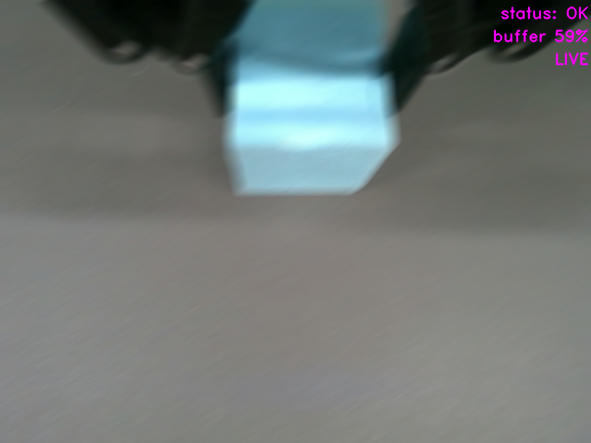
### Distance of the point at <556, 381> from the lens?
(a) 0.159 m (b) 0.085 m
(a) 0.159 m

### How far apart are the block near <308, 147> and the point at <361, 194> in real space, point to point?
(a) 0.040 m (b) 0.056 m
(b) 0.056 m

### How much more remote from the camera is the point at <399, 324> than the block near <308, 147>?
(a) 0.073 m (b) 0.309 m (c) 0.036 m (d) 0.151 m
(c) 0.036 m

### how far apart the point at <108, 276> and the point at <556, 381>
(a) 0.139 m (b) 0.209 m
(b) 0.209 m

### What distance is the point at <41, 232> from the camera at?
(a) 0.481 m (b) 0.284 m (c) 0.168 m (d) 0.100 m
(c) 0.168 m

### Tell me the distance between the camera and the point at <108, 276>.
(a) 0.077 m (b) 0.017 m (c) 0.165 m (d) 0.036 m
(c) 0.165 m

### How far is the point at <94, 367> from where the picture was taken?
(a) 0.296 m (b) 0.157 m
(b) 0.157 m

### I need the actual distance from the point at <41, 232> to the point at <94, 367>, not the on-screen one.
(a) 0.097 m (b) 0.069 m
(b) 0.069 m

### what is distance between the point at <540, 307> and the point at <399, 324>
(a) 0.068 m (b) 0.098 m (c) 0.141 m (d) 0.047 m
(a) 0.068 m

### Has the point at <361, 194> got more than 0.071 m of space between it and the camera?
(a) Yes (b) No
(a) Yes

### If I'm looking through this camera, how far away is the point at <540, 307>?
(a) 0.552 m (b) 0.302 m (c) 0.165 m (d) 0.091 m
(c) 0.165 m

